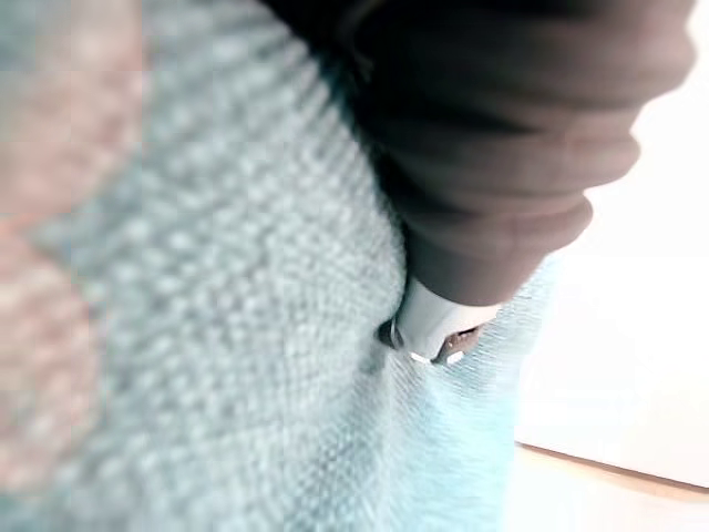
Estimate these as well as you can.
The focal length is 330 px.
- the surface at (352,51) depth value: 6.6 cm.
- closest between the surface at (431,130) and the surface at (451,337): The surface at (431,130).
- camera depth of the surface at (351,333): 7.7 cm.
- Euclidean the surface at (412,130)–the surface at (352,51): 2.1 cm.
